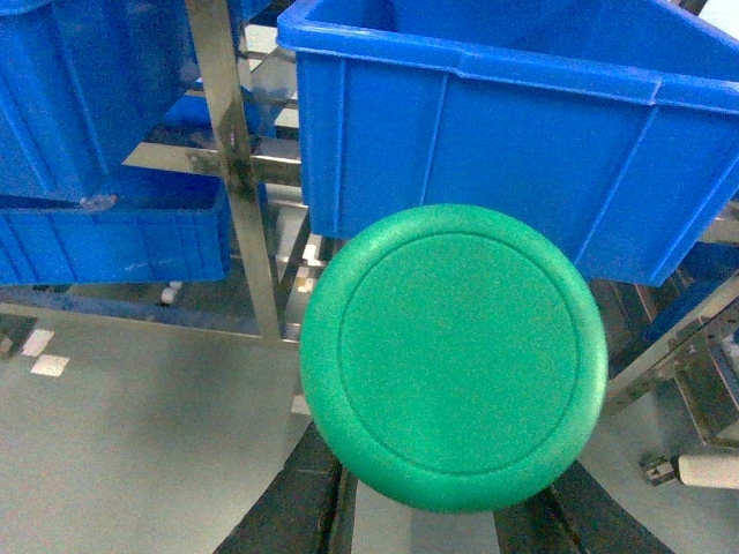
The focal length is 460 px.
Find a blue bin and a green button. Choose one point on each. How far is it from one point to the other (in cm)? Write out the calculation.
Blue bin: at (520, 139), depth ≈ 31.7 cm
Green button: at (453, 359), depth ≈ 6.5 cm
Gap in the image plane ≈ 14.2 cm
Depth gap = 31.7 - 6.5 = 25.2 cm
Distance = sqrt(gap in the image plane^2 + depth gap^2) = sqrt(14.2^2 + 25.2^2) = 28.9 cm
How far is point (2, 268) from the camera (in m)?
0.832
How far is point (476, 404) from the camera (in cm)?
6.4
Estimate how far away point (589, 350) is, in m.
0.064
